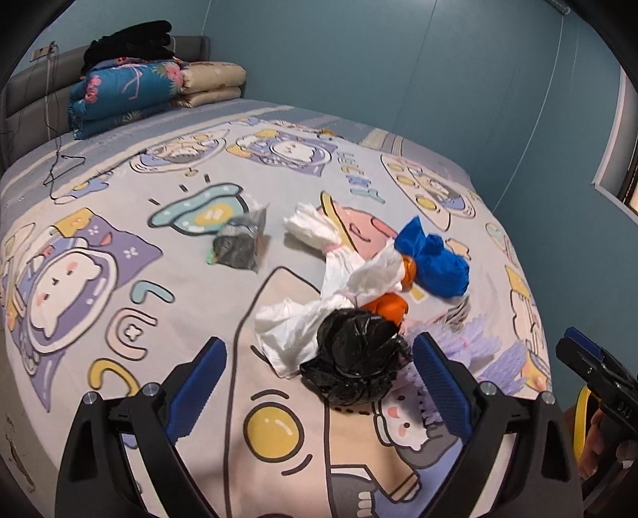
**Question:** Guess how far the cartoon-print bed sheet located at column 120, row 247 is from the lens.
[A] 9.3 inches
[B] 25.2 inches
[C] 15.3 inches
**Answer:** A

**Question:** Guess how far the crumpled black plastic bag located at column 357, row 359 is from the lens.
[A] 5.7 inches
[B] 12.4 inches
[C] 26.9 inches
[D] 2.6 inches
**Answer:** A

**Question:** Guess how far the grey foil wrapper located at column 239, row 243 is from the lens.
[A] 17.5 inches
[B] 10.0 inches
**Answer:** B

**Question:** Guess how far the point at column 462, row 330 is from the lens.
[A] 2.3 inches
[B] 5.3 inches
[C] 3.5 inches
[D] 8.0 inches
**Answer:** D

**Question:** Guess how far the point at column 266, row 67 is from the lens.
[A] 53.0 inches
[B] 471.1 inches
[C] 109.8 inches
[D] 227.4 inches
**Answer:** A

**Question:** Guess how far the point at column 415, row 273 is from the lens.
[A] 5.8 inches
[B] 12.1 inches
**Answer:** B

